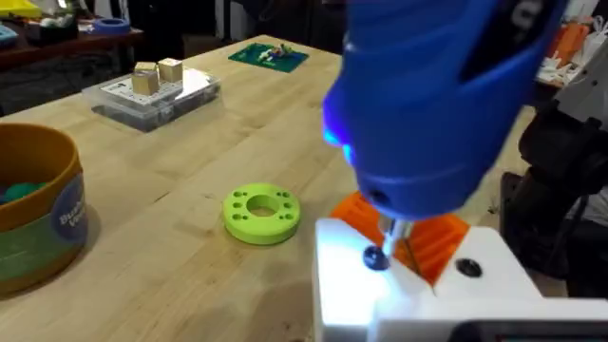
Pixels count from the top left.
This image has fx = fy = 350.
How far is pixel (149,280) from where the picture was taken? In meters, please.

0.333

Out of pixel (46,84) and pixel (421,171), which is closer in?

pixel (421,171)

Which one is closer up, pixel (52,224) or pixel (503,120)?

pixel (503,120)

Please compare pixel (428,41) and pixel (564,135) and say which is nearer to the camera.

pixel (428,41)

